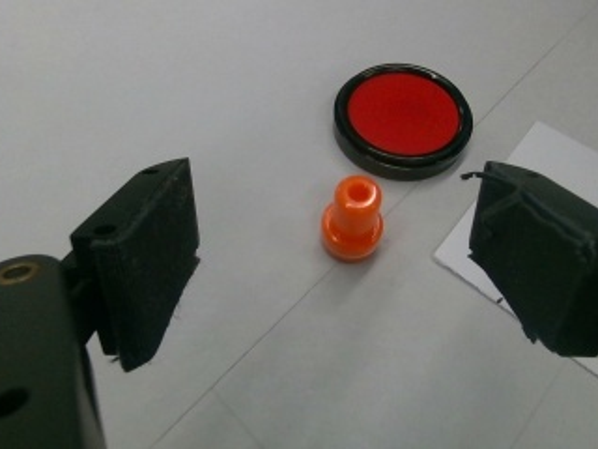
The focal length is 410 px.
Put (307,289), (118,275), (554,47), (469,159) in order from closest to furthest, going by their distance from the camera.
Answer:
(118,275) → (307,289) → (469,159) → (554,47)

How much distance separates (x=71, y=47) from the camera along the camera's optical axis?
0.805 ft

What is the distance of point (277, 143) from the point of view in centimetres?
20.8

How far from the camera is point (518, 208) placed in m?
0.089

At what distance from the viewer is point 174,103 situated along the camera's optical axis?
0.222m

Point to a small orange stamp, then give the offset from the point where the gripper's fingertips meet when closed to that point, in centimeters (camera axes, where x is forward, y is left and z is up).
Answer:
[352,219], offset (4.7, -1.3, -0.3)

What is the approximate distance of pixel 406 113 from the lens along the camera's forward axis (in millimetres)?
201

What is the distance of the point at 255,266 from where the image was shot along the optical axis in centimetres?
17.5

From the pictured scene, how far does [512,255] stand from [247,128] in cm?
15.4

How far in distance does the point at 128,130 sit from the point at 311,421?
0.167 m

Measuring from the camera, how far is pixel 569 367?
152 millimetres

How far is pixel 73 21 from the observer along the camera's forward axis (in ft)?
0.844

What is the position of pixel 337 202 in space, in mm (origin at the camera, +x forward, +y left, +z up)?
(154, -15, 8)

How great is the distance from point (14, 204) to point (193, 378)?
12.2cm

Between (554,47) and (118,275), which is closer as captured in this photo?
(118,275)

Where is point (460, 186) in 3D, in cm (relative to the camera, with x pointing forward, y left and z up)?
(19.4, -7.8, 1.8)

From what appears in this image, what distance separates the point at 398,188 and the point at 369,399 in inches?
3.78

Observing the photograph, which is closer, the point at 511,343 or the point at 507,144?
the point at 511,343

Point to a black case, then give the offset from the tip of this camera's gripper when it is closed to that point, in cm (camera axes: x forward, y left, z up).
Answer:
[402,118], offset (9.2, -4.4, 4.8)
